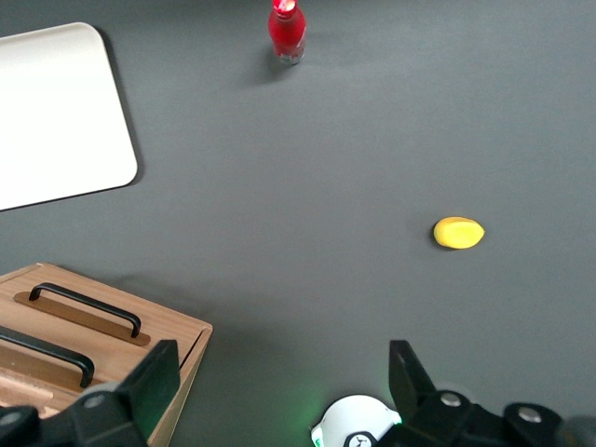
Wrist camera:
the point at <247, 238> to the top drawer at <23, 373> straight line:
14.4 inches.
depth to the top drawer at <23, 373>:
15.4 inches.
depth at the point at <240, 351>:
27.7 inches.
point-to-point distance the point at <8, 331>–the point at <457, 419>:
19.5 inches.
the point at <113, 82> depth value:
23.8 inches.
the point at <457, 419> vs the point at <247, 238> nearer:
The point at <457, 419>.
distance from camera to the point at <317, 304>:
27.1 inches.
range the point at <113, 82> to the point at <240, 351>:
21.3 inches.
